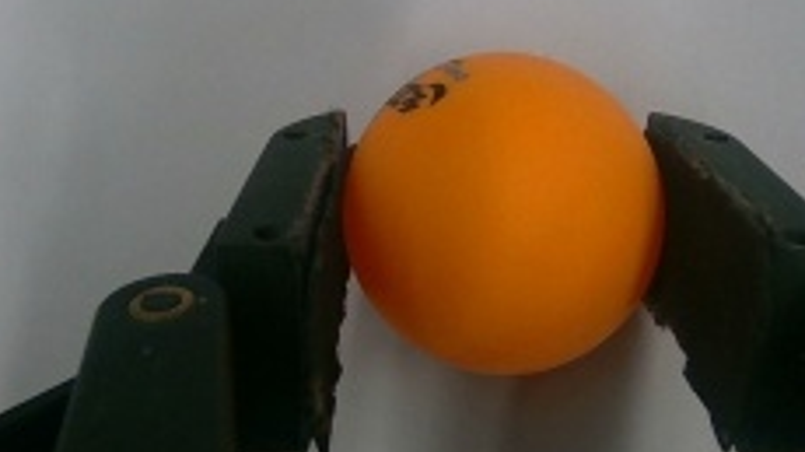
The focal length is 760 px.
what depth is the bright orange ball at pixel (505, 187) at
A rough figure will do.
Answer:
~7 centimetres
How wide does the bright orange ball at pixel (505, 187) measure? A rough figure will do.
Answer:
~3 centimetres
